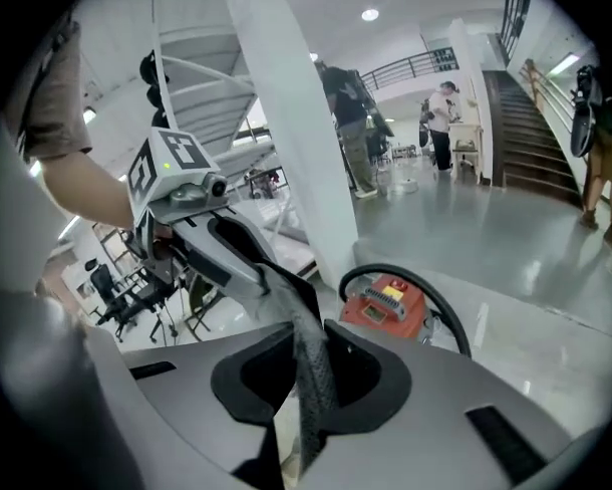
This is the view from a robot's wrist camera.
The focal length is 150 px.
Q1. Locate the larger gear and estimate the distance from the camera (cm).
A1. No larger gear in view, so I can't say.

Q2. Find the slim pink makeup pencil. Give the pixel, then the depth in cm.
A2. I don't see any slim pink makeup pencil in this image.

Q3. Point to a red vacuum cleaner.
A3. (387, 302)

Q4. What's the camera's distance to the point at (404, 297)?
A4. 37.3 cm

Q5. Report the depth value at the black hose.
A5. 33.2 cm

